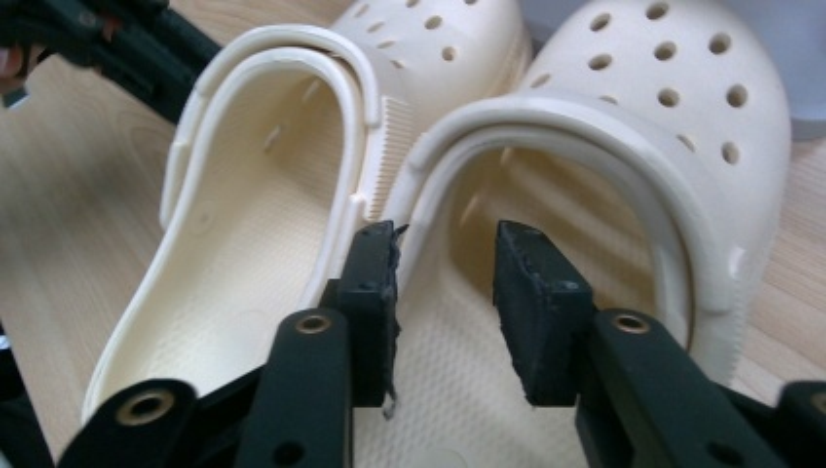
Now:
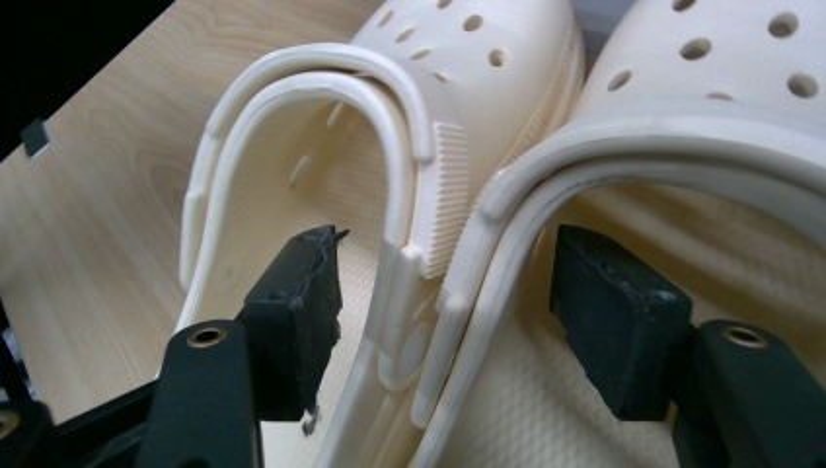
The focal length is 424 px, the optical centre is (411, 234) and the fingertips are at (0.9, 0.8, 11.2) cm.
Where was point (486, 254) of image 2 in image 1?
[411, 199]
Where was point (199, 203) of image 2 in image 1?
[184, 152]
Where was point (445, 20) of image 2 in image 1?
[411, 18]
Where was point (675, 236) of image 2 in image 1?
[582, 215]
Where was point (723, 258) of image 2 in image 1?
[616, 235]
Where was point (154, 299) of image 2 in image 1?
[127, 247]
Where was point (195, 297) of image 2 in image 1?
[173, 235]
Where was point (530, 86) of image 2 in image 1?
[475, 81]
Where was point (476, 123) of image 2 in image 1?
[423, 104]
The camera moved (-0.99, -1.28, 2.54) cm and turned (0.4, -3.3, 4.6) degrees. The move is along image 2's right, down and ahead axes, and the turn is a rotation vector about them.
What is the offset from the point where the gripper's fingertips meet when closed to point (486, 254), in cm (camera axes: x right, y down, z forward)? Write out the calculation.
Match in image 1: (411, 199)
Lens distortion: small
Corrected for the turn = (411, 199) rotated by (-0.4, 3.3, -4.6) degrees = (433, 201)
Disparity in x = 433 − 486 = -53 px
Pixels from centre = 433 − 411 = 22 px
Depth = (focal length × move right − pixels from centre × move ahead) ÷ disparity = (424 × (-0.99) − 22 × 2.54) ÷ (-53) = (-419.76 − 55.88) ÷ (-53) = -475.64 ÷ (-53) = 9.0 cm
Right of the camera = (x − centre x) × depth ÷ focal length = (486 − 411) × 9.0 ÷ 424 = 1.6 cm
Down from the camera = (y − centre y) × depth ÷ focal length = (254 − 234) × 9.0 ÷ 424 = 0.4 cm
Offset = (right, down, depth) − fingertips = (1.6, 0.4, 9.0) − (0.9, 0.8, 11.2) = (0.7, -0.4, -2.2) cm
Between the fingers? maybe
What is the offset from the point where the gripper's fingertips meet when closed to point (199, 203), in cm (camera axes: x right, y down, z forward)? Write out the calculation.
Match in image 1: (184, 152)
Lens distortion: small
Corrected for the turn = (184, 152) rotated by (-0.4, 3.3, -4.6) degrees = (209, 174)
Disparity in y = 174 − 203 = -29 px
Pixels from centre = 174 − 234 = -60 px
Depth = (focal length × move down − pixels from centre × move ahead) ÷ disparity = (424 × (-1.28) − (-60) × 2.54) ÷ (-29) = (-542.72 − (-152.4)) ÷ (-29) = -390.32 ÷ (-29) = 13.5 cm
Right of the camera = (x − centre x) × depth ÷ focal length = (199 − 411) × 13.5 ÷ 424 = -6.8 cm
Down from the camera = (y − centre y) × depth ÷ focal length = (203 − 234) × 13.5 ÷ 424 = -1.0 cm
Offset = (right, down, depth) − fingertips = (-6.8, -1.0, 13.5) − (0.9, 0.8, 11.2) = (-7.7, -1.8, 2.3) cm
Between the fingers? no
